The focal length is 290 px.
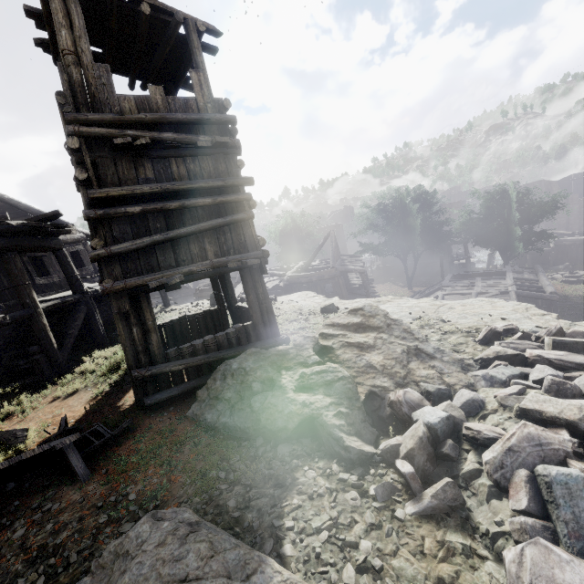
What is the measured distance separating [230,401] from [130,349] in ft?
8.77

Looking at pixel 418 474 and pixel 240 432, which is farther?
pixel 240 432

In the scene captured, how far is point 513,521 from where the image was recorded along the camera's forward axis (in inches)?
110

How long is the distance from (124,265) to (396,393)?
5941 mm

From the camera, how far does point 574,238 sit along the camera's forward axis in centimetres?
3822

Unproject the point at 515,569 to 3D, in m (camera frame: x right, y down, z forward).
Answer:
(1.87, 2.33, 2.45)

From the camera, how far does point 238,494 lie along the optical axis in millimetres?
4008

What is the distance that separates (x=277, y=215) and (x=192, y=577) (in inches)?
1747

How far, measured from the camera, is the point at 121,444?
5586 mm

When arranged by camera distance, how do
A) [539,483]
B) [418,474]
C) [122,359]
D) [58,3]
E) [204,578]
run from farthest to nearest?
1. [122,359]
2. [58,3]
3. [418,474]
4. [539,483]
5. [204,578]

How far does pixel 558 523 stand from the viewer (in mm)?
2686

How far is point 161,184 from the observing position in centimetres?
644

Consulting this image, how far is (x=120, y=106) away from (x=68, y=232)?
7.79 m

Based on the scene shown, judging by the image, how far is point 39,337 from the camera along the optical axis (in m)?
9.51

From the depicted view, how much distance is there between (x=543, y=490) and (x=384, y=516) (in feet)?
5.32

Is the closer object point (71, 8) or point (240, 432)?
point (240, 432)

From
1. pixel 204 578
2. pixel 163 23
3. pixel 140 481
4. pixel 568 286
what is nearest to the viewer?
pixel 204 578

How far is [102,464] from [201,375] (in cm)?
255

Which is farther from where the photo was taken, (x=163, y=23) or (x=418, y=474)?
(x=163, y=23)

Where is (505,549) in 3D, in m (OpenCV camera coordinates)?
(2.03, 2.45, 2.77)

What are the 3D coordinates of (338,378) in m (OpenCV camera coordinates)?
(0.82, 1.51, 5.12)

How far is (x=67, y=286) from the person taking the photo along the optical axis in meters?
14.0

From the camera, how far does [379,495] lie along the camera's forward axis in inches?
141
